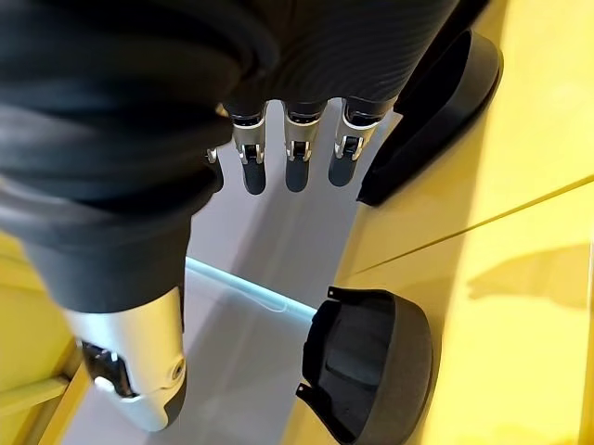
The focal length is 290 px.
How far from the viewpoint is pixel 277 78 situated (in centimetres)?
8.1

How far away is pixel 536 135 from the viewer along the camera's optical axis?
0.661 feet

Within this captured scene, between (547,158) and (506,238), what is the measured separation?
5.6 centimetres

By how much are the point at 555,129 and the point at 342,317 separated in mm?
277

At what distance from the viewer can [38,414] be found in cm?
40.0

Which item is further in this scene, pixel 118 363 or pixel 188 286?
pixel 188 286

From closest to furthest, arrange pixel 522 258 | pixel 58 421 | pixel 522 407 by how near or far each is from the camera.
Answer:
pixel 522 407 < pixel 522 258 < pixel 58 421

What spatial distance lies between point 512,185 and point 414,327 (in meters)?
0.121

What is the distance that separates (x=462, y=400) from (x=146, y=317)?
0.630ft

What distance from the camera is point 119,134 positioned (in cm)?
4.7

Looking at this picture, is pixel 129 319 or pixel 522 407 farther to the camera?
pixel 522 407

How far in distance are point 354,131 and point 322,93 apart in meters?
0.056

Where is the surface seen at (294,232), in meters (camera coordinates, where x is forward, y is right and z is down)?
(0.956, 0.038, -0.015)

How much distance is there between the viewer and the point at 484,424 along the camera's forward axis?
15.5cm

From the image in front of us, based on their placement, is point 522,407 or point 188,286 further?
point 188,286

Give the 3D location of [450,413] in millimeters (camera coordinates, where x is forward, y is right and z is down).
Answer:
(179, 103, 108)

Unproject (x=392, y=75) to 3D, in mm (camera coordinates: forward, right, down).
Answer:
(84, 31, -46)

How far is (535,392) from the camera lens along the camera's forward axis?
0.137 metres

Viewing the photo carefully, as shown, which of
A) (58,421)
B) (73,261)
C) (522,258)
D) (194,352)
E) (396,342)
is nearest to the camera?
(73,261)

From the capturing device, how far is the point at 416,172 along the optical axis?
0.385 m

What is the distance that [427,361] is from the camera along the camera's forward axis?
0.202 m

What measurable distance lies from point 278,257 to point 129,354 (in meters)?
0.871

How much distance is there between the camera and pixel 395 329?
0.203 m
